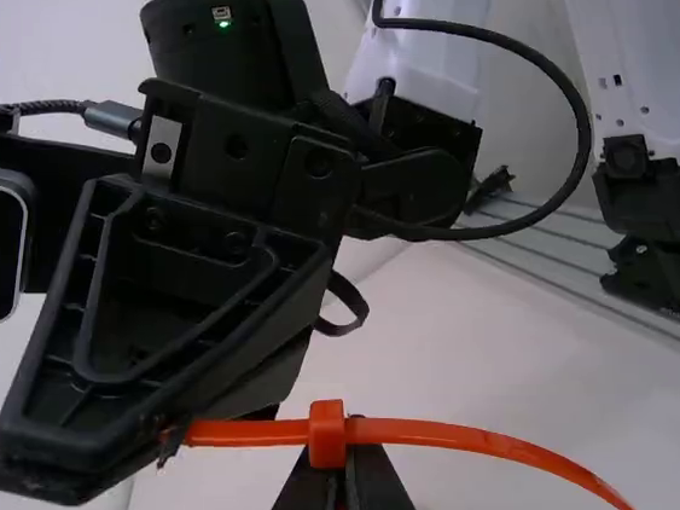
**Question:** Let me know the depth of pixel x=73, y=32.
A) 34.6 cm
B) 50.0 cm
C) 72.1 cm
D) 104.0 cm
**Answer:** C

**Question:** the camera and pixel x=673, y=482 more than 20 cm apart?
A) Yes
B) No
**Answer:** A

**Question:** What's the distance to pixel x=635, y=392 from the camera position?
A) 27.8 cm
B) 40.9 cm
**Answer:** B

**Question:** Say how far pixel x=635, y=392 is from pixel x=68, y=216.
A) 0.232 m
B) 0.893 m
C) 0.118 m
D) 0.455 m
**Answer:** D

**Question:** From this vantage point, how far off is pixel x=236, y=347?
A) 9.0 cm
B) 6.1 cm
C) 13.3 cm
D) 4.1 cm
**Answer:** A

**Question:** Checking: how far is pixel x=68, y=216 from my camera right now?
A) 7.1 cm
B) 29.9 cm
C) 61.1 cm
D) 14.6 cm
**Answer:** D

